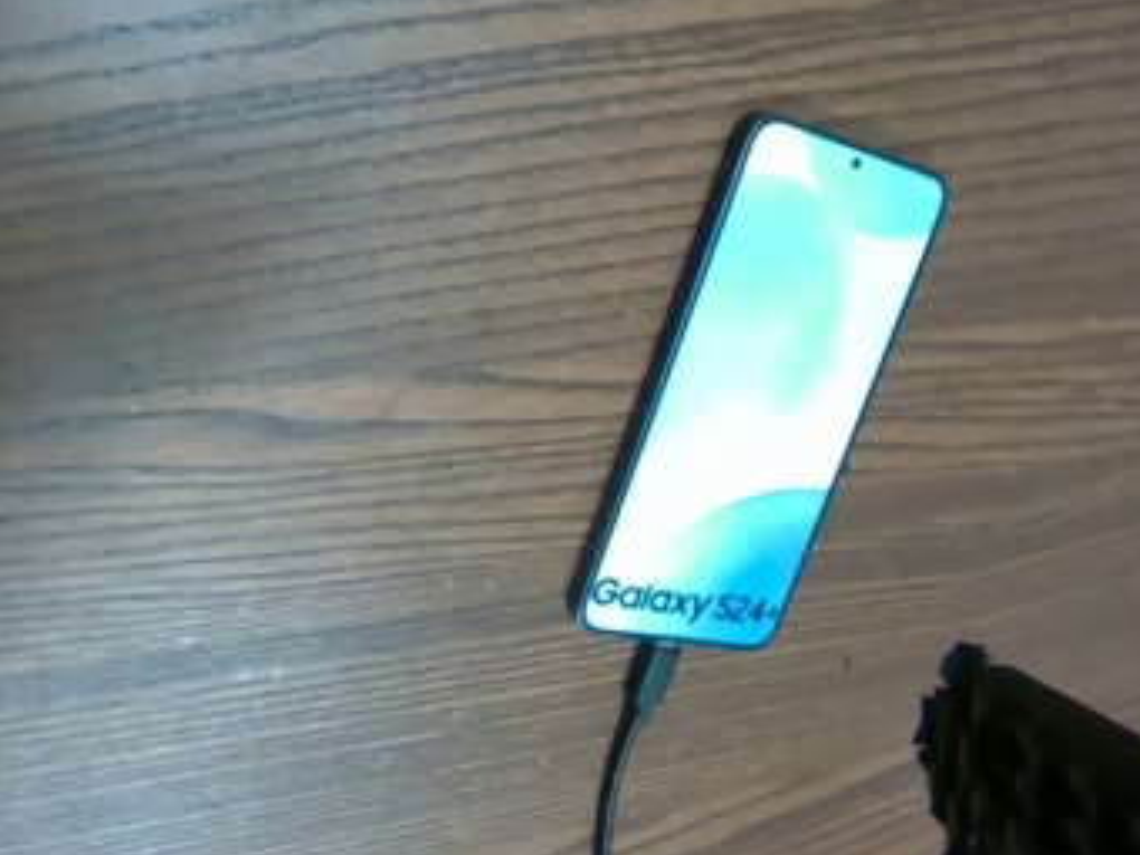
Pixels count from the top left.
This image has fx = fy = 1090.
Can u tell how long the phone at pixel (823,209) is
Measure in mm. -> around 155 millimeters
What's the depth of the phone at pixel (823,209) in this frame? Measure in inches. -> around 12.1 inches
